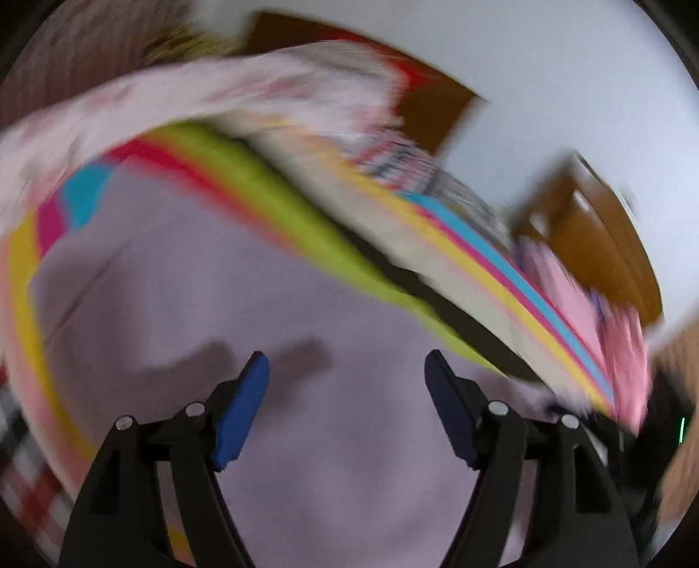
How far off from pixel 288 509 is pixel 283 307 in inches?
5.55

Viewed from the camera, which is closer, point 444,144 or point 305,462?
point 305,462

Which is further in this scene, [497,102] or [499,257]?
[497,102]

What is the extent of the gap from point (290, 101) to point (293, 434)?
0.976 m

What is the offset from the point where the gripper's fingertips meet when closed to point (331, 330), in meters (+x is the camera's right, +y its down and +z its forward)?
(-0.012, -0.004, 0.071)

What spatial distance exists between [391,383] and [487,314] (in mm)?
201

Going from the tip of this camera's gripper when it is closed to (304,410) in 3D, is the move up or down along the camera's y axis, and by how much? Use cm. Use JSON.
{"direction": "down", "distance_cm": 4.4}

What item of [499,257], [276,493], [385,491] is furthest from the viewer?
[499,257]

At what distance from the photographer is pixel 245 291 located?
18.7 cm

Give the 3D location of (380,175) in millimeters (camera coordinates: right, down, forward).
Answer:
(115, -399, 897)

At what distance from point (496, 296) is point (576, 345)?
0.353 meters

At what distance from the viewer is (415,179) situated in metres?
1.031

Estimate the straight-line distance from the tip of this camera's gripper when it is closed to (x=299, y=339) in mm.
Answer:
66

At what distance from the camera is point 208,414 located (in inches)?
2.84

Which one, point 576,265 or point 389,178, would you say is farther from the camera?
point 576,265

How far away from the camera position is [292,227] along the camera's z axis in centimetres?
24.0

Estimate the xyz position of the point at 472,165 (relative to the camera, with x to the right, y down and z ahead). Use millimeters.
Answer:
(715, -708, 1328)

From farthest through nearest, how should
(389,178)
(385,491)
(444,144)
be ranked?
(444,144), (389,178), (385,491)

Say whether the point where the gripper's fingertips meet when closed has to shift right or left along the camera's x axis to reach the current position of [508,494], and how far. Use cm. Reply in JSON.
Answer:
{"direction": "right", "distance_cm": 3.9}

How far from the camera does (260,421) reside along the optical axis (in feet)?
0.476

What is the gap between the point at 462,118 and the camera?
1.154 metres

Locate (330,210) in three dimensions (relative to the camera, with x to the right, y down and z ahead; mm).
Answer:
(-19, -83, 282)

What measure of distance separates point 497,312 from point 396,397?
234 mm

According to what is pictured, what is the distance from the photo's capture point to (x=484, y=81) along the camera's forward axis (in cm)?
98.2

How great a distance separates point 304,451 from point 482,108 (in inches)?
63.66

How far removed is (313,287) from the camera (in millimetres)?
215

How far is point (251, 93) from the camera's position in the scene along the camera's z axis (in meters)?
0.765
